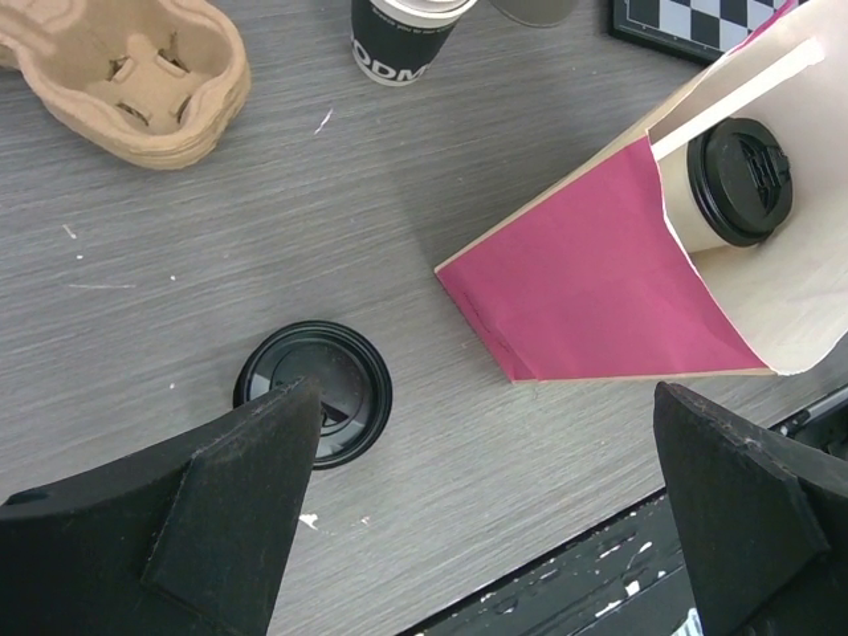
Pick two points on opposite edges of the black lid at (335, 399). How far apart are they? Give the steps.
Actual size: about 9.2 cm
Edges: (263, 343), (379, 433)
Size in the image = sqrt((379 - 263)^2 + (433 - 343)^2) = 147 px
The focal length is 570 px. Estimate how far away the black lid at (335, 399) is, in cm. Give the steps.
Depth = focal length * actual size / size in the image = 570 * 9.2 / 147 = 35.7 cm
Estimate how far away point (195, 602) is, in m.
0.09
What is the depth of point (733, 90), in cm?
35.2
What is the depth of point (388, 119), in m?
0.46
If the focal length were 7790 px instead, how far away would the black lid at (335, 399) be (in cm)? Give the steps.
Depth = focal length * actual size / size in the image = 7790 * 9.2 / 147 = 487.5 cm
